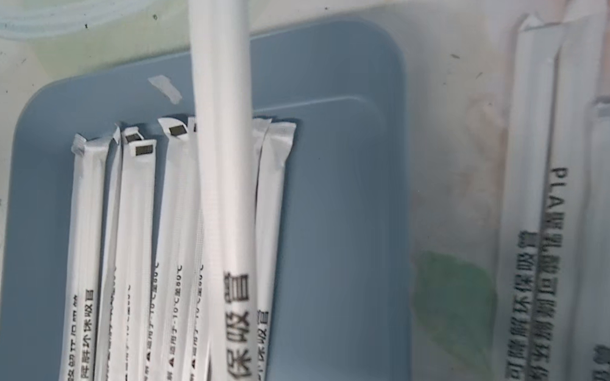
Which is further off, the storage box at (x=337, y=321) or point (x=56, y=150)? Point (x=56, y=150).
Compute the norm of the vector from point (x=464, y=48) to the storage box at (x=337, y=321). 12.1 centimetres.
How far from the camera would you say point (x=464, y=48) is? 20.0 centimetres.
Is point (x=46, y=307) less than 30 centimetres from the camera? Yes.
